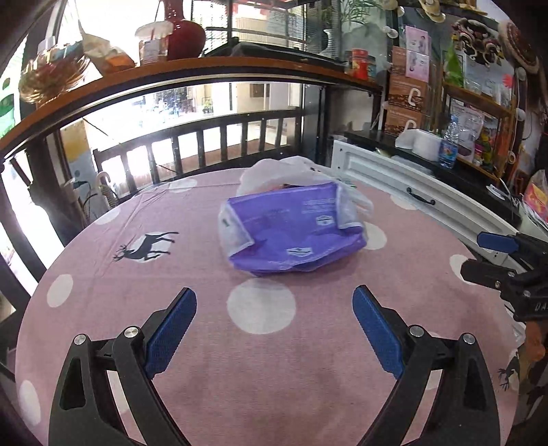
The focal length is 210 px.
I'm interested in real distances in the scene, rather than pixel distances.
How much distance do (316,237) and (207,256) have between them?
0.140m

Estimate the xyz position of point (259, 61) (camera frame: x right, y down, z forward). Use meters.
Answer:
(-0.040, -0.442, 0.421)

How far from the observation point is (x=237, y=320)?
0.192m

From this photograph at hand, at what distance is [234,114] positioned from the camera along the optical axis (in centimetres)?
105.5

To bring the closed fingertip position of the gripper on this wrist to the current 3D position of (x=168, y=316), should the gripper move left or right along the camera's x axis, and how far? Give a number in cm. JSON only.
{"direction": "left", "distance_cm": 4.8}

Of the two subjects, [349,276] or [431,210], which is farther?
[431,210]

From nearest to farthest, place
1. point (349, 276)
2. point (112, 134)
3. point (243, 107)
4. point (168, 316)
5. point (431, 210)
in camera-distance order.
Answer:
point (168, 316) → point (349, 276) → point (431, 210) → point (112, 134) → point (243, 107)

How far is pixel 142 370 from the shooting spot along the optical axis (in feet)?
0.158

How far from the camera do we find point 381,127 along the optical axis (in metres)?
0.910

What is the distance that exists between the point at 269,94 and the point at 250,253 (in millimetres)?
1295

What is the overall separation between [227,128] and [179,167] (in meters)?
0.347

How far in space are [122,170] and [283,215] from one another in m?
0.973

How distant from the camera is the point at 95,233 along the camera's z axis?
0.294m

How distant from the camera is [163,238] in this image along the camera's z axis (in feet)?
0.950

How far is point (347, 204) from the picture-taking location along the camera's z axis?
0.757 feet

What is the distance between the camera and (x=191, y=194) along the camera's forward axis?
39.6 cm

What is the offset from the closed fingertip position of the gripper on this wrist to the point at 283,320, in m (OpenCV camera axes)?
(0.009, 0.054, 0.063)

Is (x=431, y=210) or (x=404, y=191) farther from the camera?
(x=404, y=191)

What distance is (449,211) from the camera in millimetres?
500

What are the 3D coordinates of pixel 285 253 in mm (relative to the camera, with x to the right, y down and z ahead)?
(11, 24, 219)

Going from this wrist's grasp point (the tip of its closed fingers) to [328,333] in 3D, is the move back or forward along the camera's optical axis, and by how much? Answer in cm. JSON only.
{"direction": "forward", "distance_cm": 5.0}

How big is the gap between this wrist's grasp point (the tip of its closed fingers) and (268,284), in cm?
10.2

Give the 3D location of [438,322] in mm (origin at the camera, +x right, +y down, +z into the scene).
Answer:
(189, 107, 171)

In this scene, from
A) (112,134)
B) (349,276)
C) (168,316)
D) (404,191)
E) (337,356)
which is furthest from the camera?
(112,134)

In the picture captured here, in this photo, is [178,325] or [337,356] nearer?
[178,325]

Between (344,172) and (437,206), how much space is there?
15.38 inches

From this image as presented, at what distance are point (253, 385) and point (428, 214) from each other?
0.705 metres
